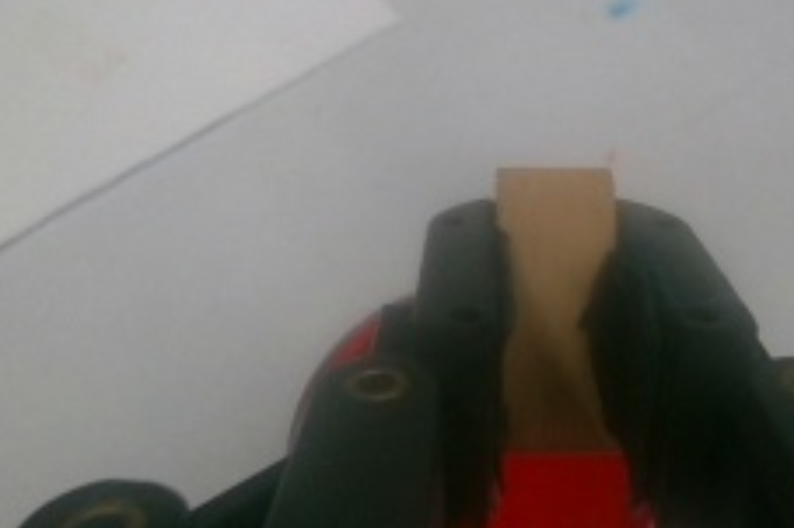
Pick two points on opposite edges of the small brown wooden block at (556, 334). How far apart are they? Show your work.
Actual size ≈ 3.5 cm
Edge pixels: (556, 169), (556, 449)
Size in pixels = 449 − 169 = 280 px
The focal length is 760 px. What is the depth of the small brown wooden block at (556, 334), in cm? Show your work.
Depth = focal length × actual size / size in pixels = 760 × 3.5 / 280 = 9.5 cm
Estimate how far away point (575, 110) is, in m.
0.222
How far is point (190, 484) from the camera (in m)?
0.161
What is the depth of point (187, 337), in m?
0.176
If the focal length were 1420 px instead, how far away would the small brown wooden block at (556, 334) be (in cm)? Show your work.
Depth = focal length × actual size / size in pixels = 1420 × 3.5 / 280 = 17.8 cm
